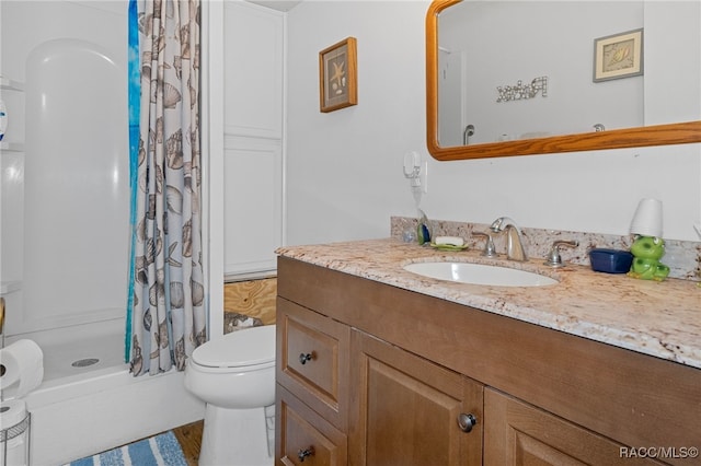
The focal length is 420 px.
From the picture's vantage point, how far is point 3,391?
163cm

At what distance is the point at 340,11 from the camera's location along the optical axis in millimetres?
2018

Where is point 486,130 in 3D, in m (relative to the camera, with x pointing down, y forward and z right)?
(-0.33, 1.37, 0.44)

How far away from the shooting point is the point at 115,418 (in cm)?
186

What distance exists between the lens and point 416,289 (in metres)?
0.86

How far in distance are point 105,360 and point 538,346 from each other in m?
2.22

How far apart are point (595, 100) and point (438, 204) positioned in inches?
23.6

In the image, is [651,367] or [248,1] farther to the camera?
[248,1]

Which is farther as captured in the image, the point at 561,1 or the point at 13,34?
the point at 13,34

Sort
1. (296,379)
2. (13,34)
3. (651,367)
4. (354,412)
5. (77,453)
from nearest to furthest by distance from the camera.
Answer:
(651,367)
(354,412)
(296,379)
(77,453)
(13,34)

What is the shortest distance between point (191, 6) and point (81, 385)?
5.83 ft

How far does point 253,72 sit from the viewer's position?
235 cm

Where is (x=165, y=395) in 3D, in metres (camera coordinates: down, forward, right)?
(0.78, 2.01, -0.88)

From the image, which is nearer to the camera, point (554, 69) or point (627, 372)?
point (627, 372)

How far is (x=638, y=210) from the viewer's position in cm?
97

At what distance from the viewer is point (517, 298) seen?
72cm

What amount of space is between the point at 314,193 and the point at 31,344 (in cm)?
138

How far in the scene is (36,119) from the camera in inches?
91.0

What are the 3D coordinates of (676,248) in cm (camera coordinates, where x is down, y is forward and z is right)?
(4, 96, 74)

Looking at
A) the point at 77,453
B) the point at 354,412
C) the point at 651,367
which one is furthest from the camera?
the point at 77,453

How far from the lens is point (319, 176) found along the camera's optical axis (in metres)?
2.19

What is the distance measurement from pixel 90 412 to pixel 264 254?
1104 mm

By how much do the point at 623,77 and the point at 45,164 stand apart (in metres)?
2.71
